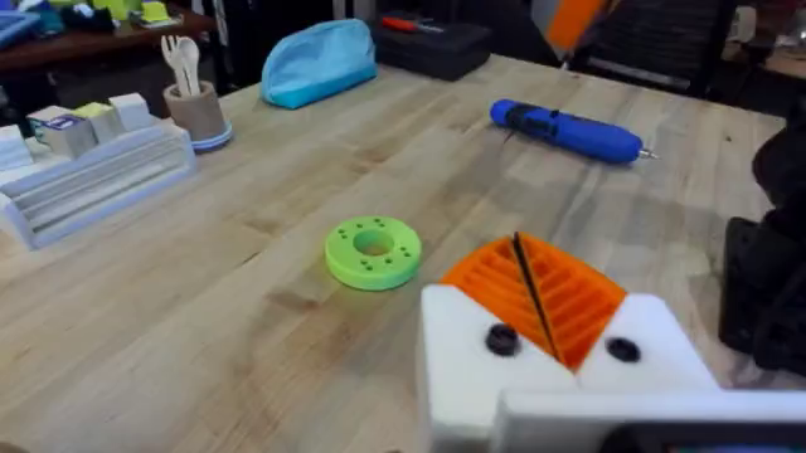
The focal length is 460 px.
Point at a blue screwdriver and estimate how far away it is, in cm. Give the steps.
Pixel: (568, 130)
Edge pixels: (489, 109), (654, 156)
Apparent size = sqrt((654 - 489)^2 + (156 - 109)^2) = 172 px
True size ≈ 23.0 cm
Distance from the camera = focal length * true size / apparent size = 460 * 23.0 / 172 = 61.5 cm
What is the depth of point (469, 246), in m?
0.453
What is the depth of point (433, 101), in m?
0.738
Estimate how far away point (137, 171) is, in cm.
49.6
